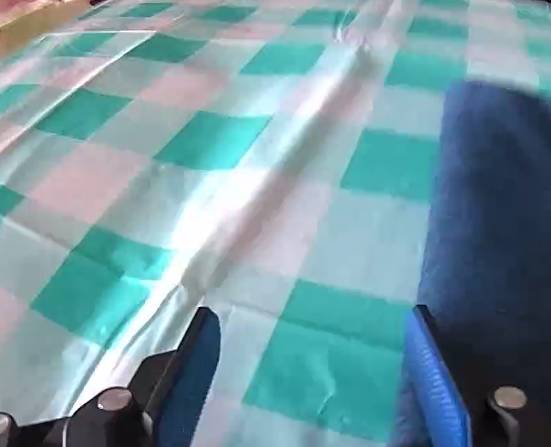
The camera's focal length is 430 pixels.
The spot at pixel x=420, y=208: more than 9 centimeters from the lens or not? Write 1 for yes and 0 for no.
1

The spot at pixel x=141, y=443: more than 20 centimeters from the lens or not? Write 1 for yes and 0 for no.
0

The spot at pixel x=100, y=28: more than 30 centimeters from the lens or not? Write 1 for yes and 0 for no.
1

